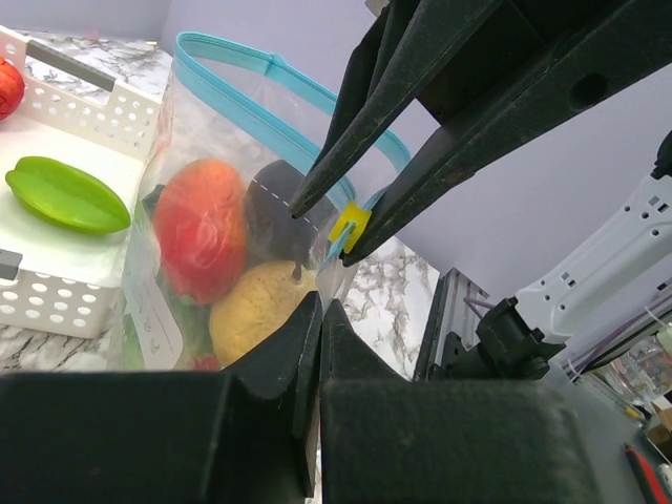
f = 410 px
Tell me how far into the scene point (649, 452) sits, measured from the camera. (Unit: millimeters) Approx. 732mm.
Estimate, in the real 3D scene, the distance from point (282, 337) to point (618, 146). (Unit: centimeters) Approx. 73cm.
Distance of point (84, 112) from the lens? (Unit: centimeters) Approx. 45cm.
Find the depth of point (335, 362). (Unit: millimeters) Approx. 86mm.
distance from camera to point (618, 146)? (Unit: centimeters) Approx. 64cm.
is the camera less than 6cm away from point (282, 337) Nope.
